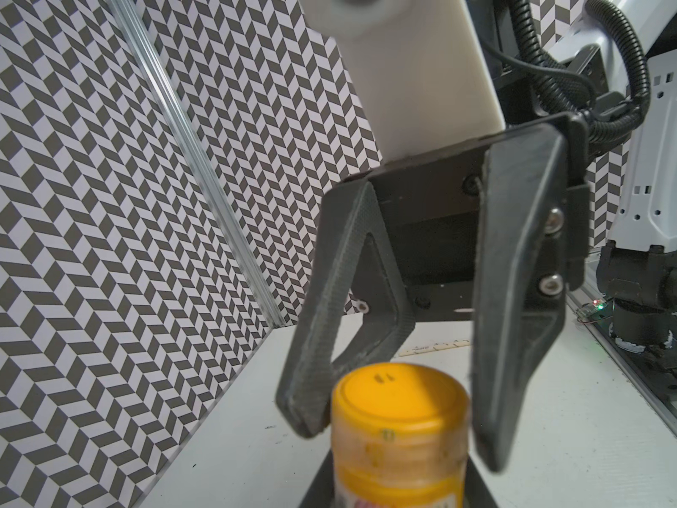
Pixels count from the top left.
Quick one: depth of the lid @ (394, 396) in mm? Digits only. 64
Check: the orange paint jar @ (394, 466) nearer than 100 millimeters to camera? yes
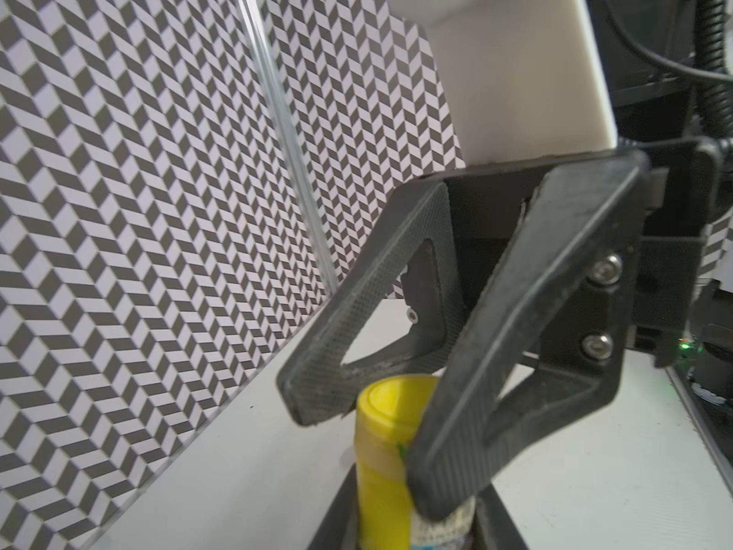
Quick one: depth of the point at (403, 360) in mm? Digits only. 108
Check: the point at (348, 492) nearer than 170 millimeters to camera? yes
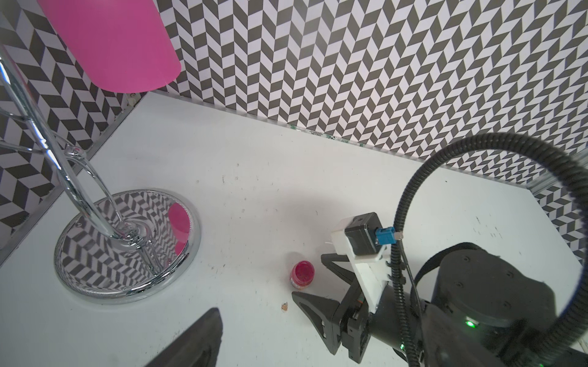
Quick one: depth of the jar @ (302, 275) in mm? Digits only. 318
Check: the point at (191, 241) nearer than 210 millimeters to camera? no
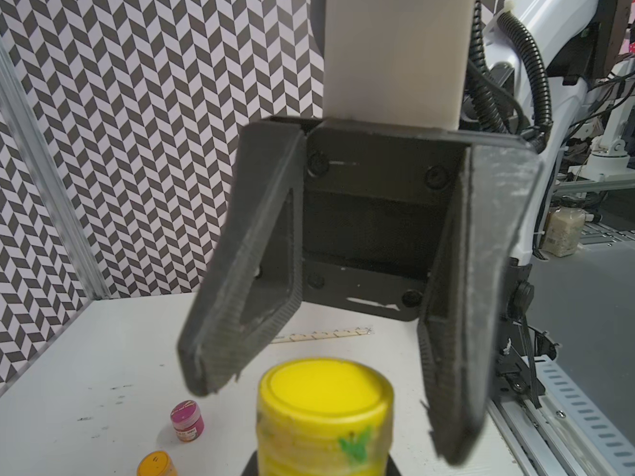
Quick one: depth of the orange pot @ (157, 473) in mm? Digits only. 308
Check: the magenta pot @ (185, 418) nearer than 200 millimeters to camera? no
